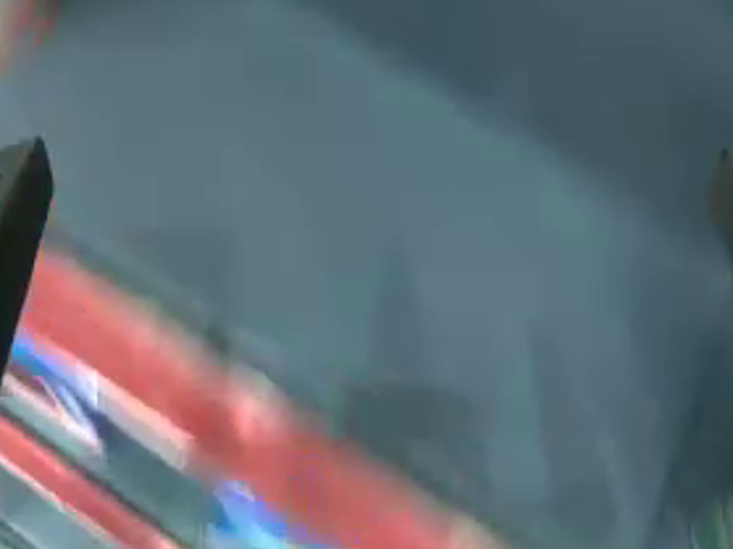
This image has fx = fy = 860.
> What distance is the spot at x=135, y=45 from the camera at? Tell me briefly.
33.1 centimetres from the camera.
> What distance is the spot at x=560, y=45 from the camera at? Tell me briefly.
38.1 centimetres from the camera.
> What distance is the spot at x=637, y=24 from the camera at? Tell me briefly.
39.8 centimetres from the camera.
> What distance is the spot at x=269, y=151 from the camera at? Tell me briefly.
32.3 centimetres from the camera.
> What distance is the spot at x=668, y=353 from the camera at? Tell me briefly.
32.2 centimetres from the camera.
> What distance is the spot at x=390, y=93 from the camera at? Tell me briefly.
34.8 centimetres from the camera.
